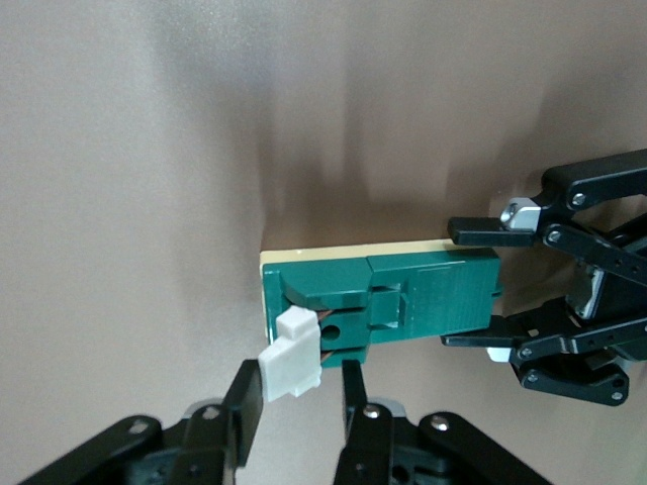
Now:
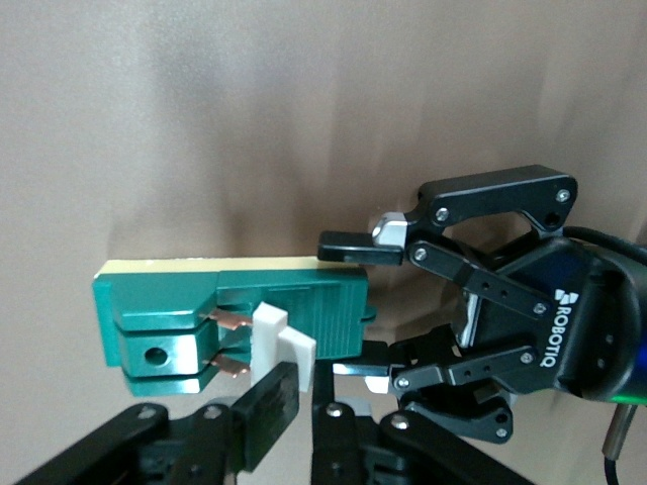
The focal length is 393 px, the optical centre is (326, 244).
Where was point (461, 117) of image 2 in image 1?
[579, 104]
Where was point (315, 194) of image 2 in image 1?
[443, 183]
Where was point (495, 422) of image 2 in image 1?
[612, 387]
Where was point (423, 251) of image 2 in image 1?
[557, 233]
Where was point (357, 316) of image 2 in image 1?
[489, 292]
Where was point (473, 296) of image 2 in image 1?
[599, 272]
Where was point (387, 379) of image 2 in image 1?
[509, 349]
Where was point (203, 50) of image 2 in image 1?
[353, 56]
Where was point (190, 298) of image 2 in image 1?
[355, 281]
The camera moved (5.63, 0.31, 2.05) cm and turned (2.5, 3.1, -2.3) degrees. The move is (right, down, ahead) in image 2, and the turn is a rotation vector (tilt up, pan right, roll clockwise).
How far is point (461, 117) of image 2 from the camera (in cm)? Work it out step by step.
Same point in image 1: (579, 104)
Lens distortion: small
Corrected for the turn = (579, 104) rotated by (-2.5, -3.1, 2.3) degrees = (552, 137)
Disparity in x = 552 - 461 = 91 px
Pixels from centre = 552 - 326 = 226 px
Depth = (focal length * move right - pixels from centre * move ahead) / disparity = (393 * 5.63 - 226 * 2.05) / 91 = (2212.59 - 463.3) / 91 = 1749.29 / 91 = 19.2 cm
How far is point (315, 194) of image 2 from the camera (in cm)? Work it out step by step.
Same point in image 1: (443, 183)
Lens distortion: small
Corrected for the turn = (443, 183) rotated by (-2.5, -3.1, 2.3) degrees = (422, 205)
Disparity in x = 422 - 315 = 107 px
Pixels from centre = 422 - 326 = 96 px
Depth = (focal length * move right - pixels from centre * move ahead) / disparity = (393 * 5.63 - 96 * 2.05) / 107 = (2212.59 - 196.8) / 107 = 2015.79 / 107 = 18.8 cm
